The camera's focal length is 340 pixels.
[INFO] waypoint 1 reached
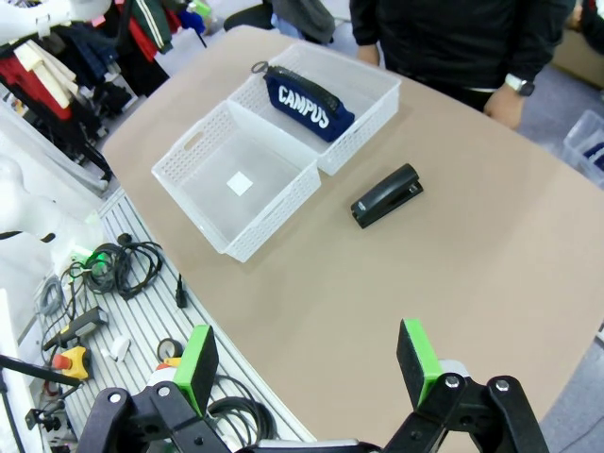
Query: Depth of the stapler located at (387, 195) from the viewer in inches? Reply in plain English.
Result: Looks like 19.5 inches.
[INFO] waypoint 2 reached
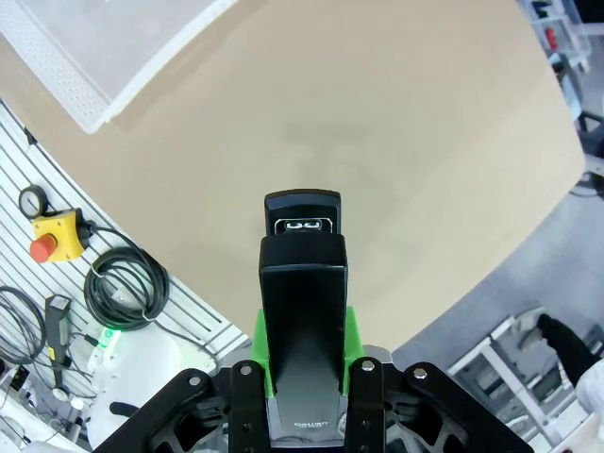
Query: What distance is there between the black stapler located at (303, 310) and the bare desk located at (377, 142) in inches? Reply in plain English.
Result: Straight line: 12.6 inches.
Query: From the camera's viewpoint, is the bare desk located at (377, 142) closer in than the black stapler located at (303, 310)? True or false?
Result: false
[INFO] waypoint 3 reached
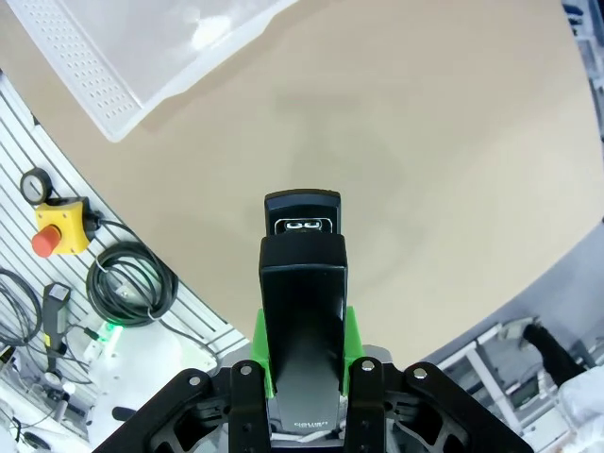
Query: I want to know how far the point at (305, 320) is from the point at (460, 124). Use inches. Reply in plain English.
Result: It's about 12.7 inches.
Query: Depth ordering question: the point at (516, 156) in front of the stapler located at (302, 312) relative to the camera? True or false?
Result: false
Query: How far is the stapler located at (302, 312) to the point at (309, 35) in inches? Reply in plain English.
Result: Just about 10.8 inches.
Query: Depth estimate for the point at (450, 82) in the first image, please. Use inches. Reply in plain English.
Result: It's 25.7 inches away.
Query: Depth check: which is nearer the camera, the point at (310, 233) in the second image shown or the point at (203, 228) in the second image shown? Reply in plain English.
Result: The point at (310, 233) in the second image shown is nearer the lens.
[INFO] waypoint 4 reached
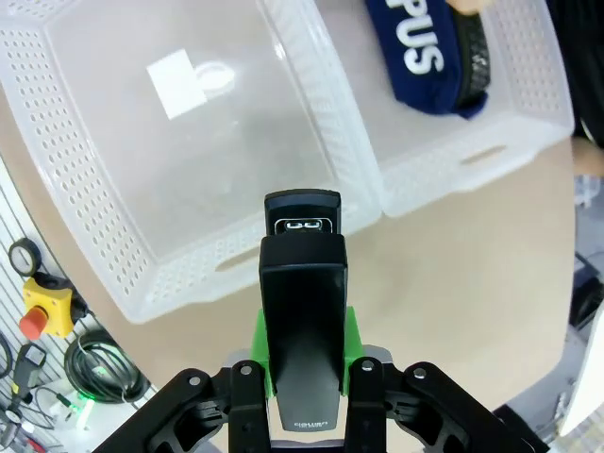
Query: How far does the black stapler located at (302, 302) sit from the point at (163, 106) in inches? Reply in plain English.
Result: Close to 9.1 inches.
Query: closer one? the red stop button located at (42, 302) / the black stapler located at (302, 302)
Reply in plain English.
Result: The black stapler, it seems.
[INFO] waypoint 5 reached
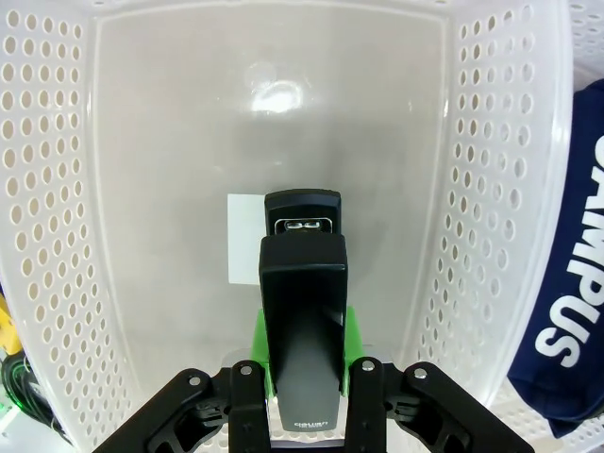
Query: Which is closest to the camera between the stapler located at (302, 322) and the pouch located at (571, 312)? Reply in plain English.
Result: Looks like the stapler.
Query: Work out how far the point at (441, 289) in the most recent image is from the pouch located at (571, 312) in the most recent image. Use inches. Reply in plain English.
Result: I'd say 3.9 inches.
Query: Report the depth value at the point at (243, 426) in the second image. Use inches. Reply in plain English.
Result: I'd estimate 3.1 inches.
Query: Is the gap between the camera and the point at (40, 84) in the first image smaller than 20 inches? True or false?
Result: false
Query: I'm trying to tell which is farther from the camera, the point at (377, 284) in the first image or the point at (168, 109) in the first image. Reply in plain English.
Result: The point at (168, 109) in the first image is farther.
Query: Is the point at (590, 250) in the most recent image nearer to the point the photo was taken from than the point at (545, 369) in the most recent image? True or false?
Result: true
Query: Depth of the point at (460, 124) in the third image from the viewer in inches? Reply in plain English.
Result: 13.1 inches from the camera.
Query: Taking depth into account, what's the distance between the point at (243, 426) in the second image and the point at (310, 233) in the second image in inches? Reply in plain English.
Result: That's roughly 2.3 inches.
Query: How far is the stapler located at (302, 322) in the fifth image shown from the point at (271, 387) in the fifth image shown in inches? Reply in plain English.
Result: About 1.3 inches, straight-line.
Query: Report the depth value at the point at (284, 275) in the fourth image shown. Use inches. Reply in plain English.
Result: The point at (284, 275) in the fourth image shown sits about 3.7 inches away.
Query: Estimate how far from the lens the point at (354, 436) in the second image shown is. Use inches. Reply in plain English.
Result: Looks like 3.0 inches.
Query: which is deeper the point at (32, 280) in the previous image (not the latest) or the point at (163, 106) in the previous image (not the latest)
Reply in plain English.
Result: I'd go with the point at (32, 280) in the previous image (not the latest).
